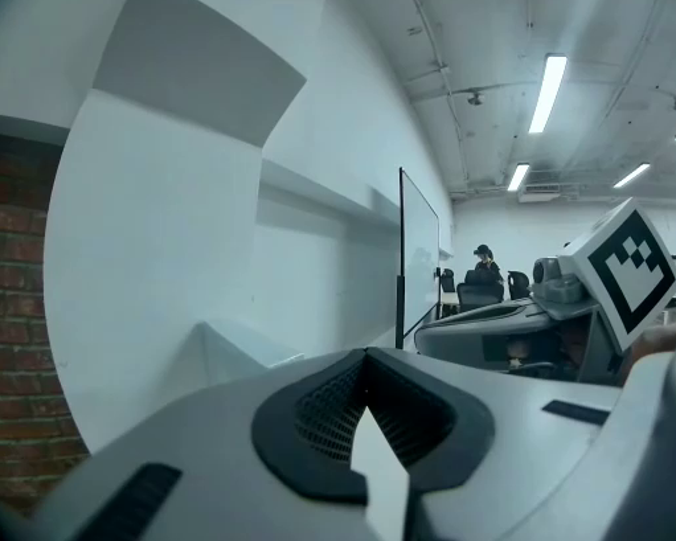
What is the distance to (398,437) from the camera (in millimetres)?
80

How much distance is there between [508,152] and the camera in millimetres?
2449

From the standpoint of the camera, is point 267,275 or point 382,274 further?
point 382,274

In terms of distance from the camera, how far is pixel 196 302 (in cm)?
35.1

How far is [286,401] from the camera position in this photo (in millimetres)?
66

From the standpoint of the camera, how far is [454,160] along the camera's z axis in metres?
2.806

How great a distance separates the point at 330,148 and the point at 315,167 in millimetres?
135

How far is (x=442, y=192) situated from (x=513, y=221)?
2198 millimetres

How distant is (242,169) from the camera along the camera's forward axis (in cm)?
40.7

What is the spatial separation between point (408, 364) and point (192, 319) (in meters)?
0.410

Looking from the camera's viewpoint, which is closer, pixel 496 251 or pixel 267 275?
pixel 267 275

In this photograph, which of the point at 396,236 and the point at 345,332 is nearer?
the point at 345,332

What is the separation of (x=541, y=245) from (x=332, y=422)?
17.505 ft

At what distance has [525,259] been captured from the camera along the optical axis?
325.4 cm

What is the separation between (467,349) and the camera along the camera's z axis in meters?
0.105

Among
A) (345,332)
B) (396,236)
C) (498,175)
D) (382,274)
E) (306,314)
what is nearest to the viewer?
(306,314)

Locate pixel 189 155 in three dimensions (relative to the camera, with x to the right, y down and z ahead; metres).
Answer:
(-0.297, -0.218, 0.310)

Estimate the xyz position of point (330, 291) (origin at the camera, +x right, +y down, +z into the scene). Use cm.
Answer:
(-3.9, 10.3, 96.9)

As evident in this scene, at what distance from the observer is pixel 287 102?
0.367 m

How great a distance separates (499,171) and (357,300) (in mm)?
4294

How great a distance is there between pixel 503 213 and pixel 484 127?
246.6 centimetres

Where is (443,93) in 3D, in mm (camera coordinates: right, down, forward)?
(1058, -1826, 1423)

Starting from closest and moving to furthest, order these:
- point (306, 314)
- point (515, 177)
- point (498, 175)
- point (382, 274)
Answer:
point (306, 314) < point (382, 274) < point (515, 177) < point (498, 175)
